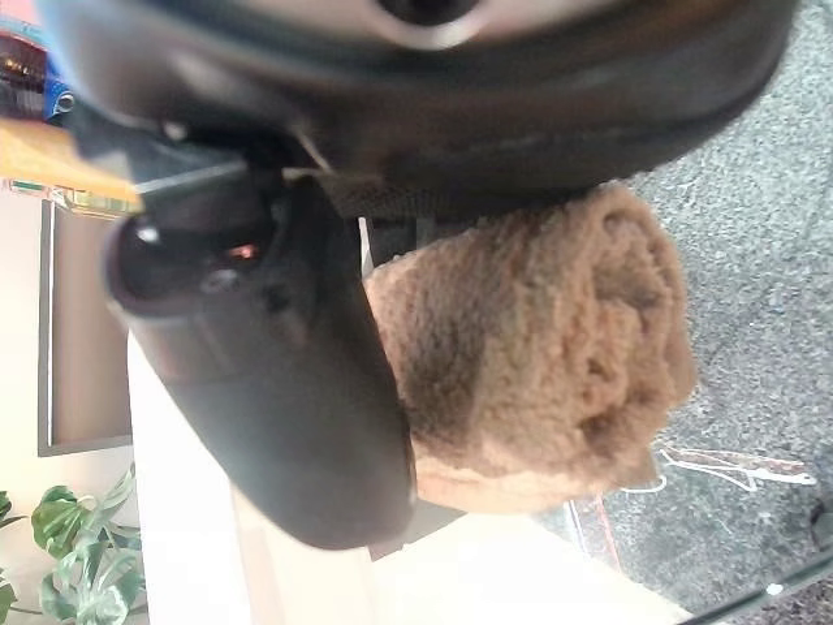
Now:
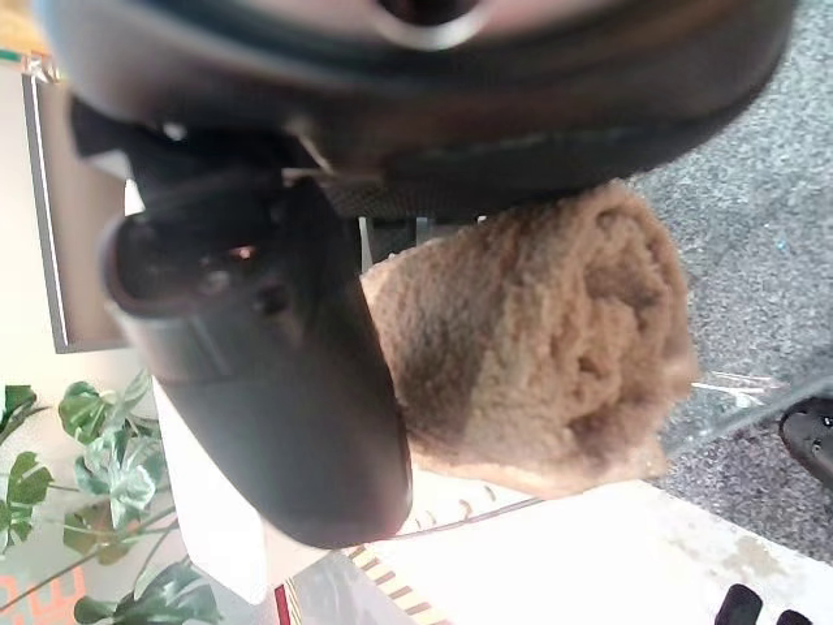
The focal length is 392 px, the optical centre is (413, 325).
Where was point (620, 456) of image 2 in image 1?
moved
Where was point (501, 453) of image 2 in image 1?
moved
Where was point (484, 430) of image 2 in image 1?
moved
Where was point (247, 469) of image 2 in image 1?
on the gripper
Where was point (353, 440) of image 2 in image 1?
on the gripper
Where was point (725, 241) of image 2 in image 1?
[715, 339]
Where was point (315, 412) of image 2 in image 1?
on the gripper
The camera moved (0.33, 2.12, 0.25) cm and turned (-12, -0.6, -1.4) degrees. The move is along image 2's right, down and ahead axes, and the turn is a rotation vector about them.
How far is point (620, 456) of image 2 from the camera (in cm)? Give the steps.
In image 1: it moved, so can't triangulate
Depth by eye ≈ 8.0 cm
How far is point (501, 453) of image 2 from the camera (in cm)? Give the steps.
In image 1: it moved, so can't triangulate
Depth by eye ≈ 7.5 cm
